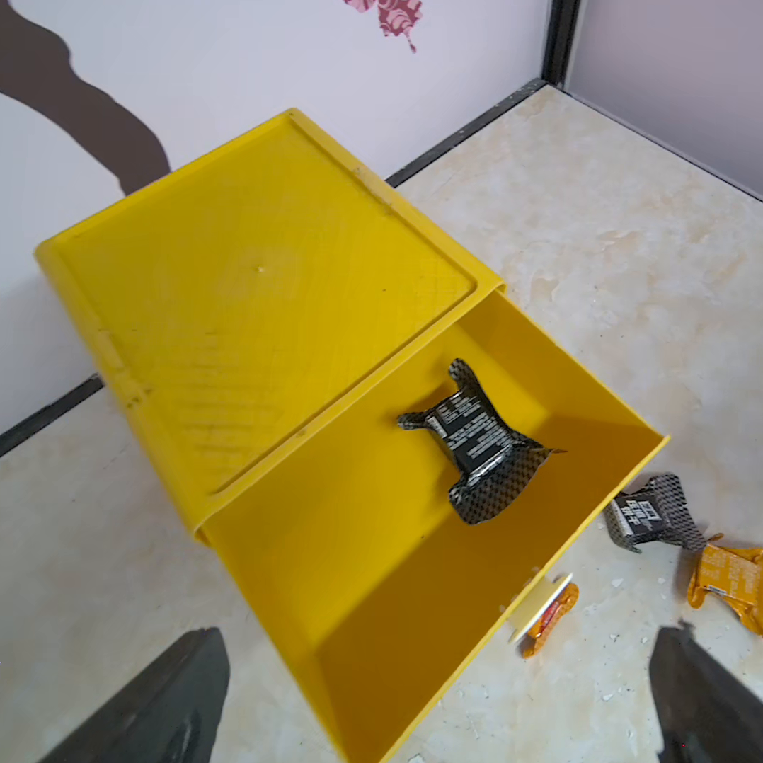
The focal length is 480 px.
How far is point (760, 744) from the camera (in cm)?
6.6
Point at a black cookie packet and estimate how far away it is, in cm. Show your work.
Pixel: (498, 458)
Edge pixels: (431, 408), (518, 495)
Span in pixels = sqrt((518 - 431)**2 + (495 - 408)**2) = 123 px
True span ~ 6.5 cm
Distance = focal length * true span / span in pixels = 480 * 6.5 / 123 = 25.4 cm
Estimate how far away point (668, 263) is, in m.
0.55
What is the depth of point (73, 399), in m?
0.49
